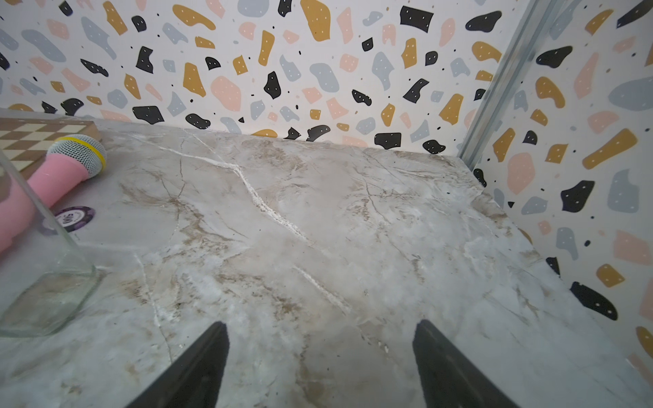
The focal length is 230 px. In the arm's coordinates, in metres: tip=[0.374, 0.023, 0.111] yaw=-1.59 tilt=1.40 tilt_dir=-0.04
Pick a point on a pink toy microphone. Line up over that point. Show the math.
Pink toy microphone: at (56, 173)
Spot straight below the gripper: below the image
Error right in the image ≈ -0.295 m
Error up in the image ≈ 0.175 m
Image right, in the arm's axes = (cos(yaw), sin(yaw)) = (cos(-1.59), sin(-1.59)) = (-0.019, -1.000)
Image up, in the arm's axes = (-sin(yaw), cos(yaw)) = (1.000, -0.019)
Move = error right × image right + error up × image up = -0.295 × (-0.019, -1.000) + 0.175 × (1.000, -0.019) = (0.181, 0.292) m
New position = tip + move = (0.374, 0.023) + (0.181, 0.292) = (0.555, 0.315) m
Distance to move = √(0.181² + 0.292²) = 0.344 m
Lined up already (within 0.02 m)? 0.344 ≥ 0.02, so no
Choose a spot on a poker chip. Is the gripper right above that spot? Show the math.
Poker chip: at (72, 217)
Spot straight below the gripper: below the image
Error right in the image ≈ -0.269 m
Error up in the image ≈ 0.145 m
Image right, in the arm's axes = (cos(yaw), sin(yaw)) = (cos(-1.59), sin(-1.59)) = (-0.019, -1.000)
Image up, in the arm's axes = (-sin(yaw), cos(yaw)) = (1.000, -0.019)
Move = error right × image right + error up × image up = -0.269 × (-0.019, -1.000) + 0.145 × (1.000, -0.019) = (0.150, 0.266) m
New position = tip + move = (0.374, 0.023) + (0.150, 0.266) = (0.524, 0.289) m
Distance to move = √(0.150² + 0.266²) = 0.305 m
Lined up (within 0.02 m)? 0.305 ≥ 0.02, so no
